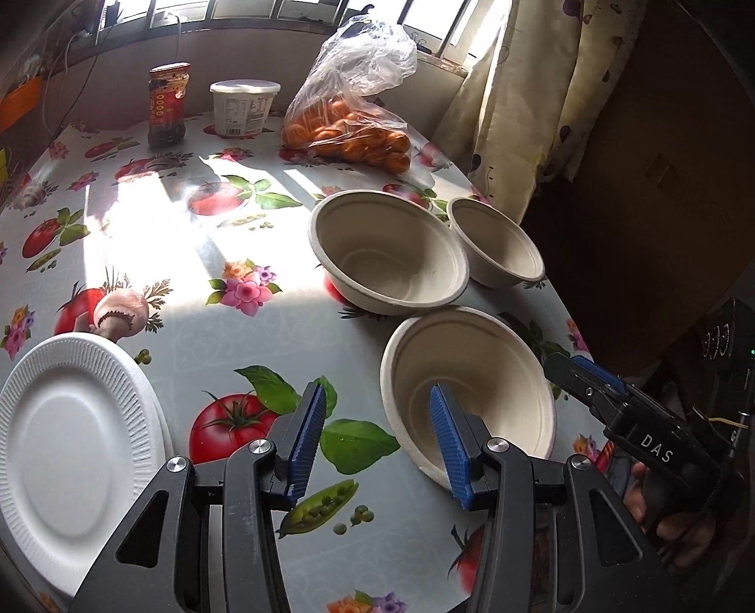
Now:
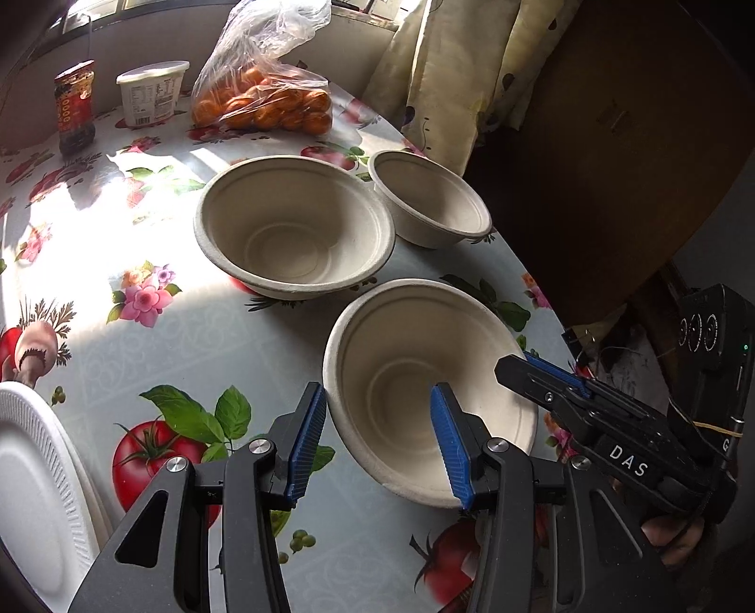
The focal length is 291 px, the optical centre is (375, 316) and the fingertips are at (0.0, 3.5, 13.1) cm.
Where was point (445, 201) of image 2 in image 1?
[507, 248]
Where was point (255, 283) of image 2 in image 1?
[365, 292]
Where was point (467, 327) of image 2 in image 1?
[504, 355]
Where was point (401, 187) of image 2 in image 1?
[473, 232]
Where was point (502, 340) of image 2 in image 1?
[532, 369]
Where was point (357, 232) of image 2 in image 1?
[437, 266]
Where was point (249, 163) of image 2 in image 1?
[352, 193]
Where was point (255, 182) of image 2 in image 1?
[357, 211]
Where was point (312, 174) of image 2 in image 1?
[404, 212]
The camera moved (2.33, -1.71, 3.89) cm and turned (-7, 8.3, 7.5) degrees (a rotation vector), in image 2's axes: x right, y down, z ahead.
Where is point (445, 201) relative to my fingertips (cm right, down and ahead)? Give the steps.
In image 1: (507, 248)
Lens distortion: small
Without the rotation = (507, 248) rotated by (7, -8.3, -7.5) degrees = (451, 200)
Disparity in x = 451 - 445 = 6 px, too small to triangulate
Estimated depth ≈ 29.9 cm
Right of the camera ≈ 7.8 cm
Down from the camera ≈ -12.9 cm
From the fingertips = (right, down, depth) - fingertips = (7.8, -12.9, 29.9) - (0.0, 3.5, 13.1) = (7.8, -16.4, 16.8) cm
Between the fingers? no
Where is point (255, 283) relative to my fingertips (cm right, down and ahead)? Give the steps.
In image 1: (365, 292)
Lens distortion: too large to triangulate
Estimated depth ≈ 13.3 cm
Right of the camera ≈ -5.9 cm
Down from the camera ≈ -1.6 cm
From the fingertips = (right, down, depth) - fingertips = (-5.9, -1.6, 13.3) - (0.0, 3.5, 13.1) = (-5.9, -5.1, 0.2) cm
Between the fingers? no
